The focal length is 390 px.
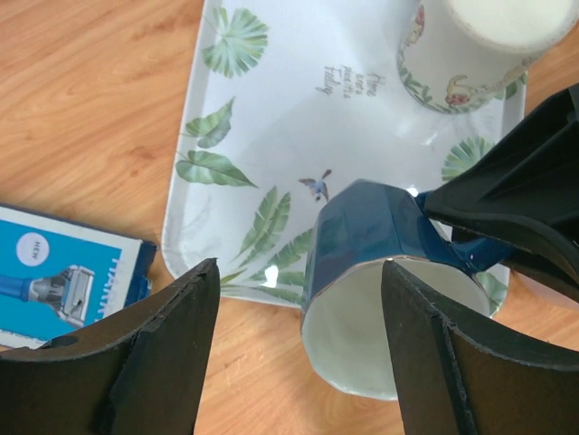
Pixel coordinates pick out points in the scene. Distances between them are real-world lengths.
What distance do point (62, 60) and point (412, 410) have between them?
1.439ft

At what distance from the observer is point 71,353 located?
63 mm

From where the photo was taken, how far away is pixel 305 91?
372mm

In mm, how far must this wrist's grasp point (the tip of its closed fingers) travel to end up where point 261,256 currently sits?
211

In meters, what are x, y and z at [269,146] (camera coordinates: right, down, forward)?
(-0.019, -0.066, 0.368)

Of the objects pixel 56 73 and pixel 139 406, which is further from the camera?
pixel 56 73

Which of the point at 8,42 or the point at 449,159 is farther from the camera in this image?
the point at 8,42

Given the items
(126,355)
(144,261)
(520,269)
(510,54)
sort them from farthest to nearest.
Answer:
(144,261)
(510,54)
(520,269)
(126,355)

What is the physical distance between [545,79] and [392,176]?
0.600 ft

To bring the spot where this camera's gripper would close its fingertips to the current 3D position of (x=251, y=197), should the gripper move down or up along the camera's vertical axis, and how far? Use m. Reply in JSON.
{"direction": "up", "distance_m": 0.038}

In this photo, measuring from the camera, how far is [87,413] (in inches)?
2.34

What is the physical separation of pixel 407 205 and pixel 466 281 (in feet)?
0.162

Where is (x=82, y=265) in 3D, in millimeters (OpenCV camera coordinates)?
(-176, 41, 338)

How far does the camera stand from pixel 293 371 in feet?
1.145

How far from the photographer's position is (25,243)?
0.342 m

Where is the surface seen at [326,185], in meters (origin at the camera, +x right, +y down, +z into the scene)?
(0.034, -0.030, 0.362)

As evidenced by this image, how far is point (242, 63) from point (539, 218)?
0.320 m

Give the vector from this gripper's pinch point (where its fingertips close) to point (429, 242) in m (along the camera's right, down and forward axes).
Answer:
(0.055, -0.008, 0.014)

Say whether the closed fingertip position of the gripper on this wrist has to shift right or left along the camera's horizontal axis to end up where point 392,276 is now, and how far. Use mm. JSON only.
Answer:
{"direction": "right", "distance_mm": 31}

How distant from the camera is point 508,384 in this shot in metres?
0.059

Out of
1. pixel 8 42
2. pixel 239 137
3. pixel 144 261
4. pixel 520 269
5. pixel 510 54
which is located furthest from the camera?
pixel 8 42

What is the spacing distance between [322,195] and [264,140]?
0.075 meters

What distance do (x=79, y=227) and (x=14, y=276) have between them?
0.069 m

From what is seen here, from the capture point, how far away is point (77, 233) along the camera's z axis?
0.341 meters

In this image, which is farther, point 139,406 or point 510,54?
point 510,54

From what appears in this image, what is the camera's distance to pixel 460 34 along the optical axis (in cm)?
26.8

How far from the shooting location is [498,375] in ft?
0.204
